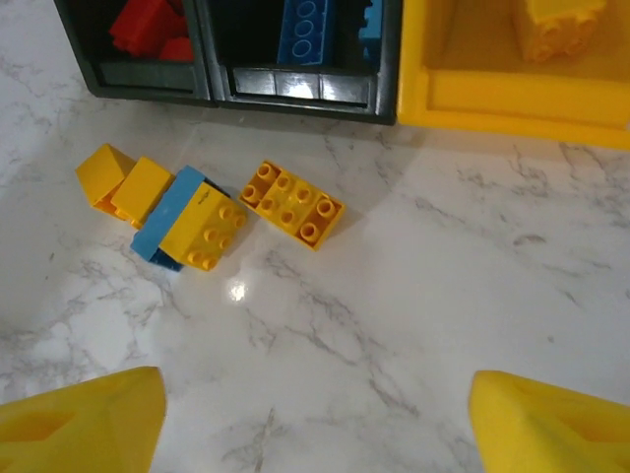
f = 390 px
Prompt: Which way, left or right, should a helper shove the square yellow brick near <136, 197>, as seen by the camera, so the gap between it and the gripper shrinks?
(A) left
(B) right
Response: B

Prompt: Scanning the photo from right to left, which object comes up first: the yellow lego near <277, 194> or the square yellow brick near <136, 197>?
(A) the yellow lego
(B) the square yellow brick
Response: A

